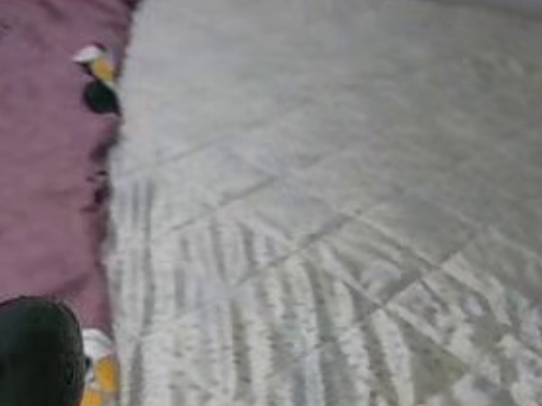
The estimated depth of pixel <500, 232> from the camera is 31.4 inches.
In the comparison between pixel <484, 275> and pixel <275, 318>, the closer to the camera is pixel <275, 318>.
As far as I can tell, pixel <194, 362> is 22.5 inches from the camera.
The scene depth at pixel <264, 87> is 38.5 inches.
